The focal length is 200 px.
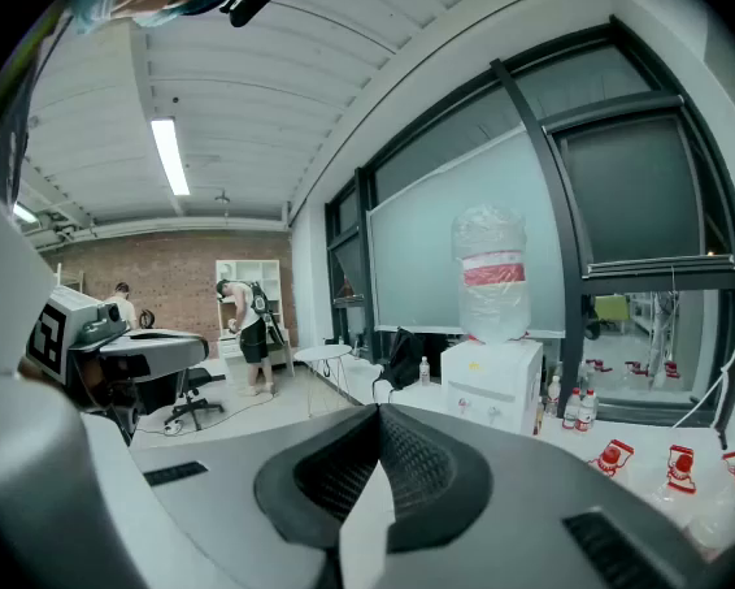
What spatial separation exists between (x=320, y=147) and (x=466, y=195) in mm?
2072

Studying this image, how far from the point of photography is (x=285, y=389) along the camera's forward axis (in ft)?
8.282

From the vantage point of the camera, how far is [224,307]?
2.984 m

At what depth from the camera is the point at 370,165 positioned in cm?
219.3

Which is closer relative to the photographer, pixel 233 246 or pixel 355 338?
pixel 355 338

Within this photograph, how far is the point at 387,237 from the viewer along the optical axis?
6.613ft

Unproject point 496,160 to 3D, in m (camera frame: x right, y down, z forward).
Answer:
(0.842, -0.909, 1.017)

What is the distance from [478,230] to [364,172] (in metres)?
2.221

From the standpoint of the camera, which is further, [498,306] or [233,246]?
[233,246]

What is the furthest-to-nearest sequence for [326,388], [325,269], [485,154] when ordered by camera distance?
[325,269] > [326,388] > [485,154]

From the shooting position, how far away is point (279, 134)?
1888mm

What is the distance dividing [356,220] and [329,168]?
0.766 m

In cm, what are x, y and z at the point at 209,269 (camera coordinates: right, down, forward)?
(-283.4, -47.3, 301.3)

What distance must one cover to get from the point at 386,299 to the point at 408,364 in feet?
2.506

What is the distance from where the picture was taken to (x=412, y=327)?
1.770m

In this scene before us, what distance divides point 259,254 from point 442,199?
3.361m

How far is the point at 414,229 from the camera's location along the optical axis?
66.51 inches

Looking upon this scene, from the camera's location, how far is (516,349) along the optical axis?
0.545 meters

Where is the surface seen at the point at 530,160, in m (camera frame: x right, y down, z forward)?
(0.964, -0.829, 0.836)

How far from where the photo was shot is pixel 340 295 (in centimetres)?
287.7

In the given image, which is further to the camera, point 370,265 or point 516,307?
point 370,265

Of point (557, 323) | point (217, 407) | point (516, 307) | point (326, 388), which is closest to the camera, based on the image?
point (516, 307)

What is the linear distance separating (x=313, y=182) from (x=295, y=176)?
1.538 feet
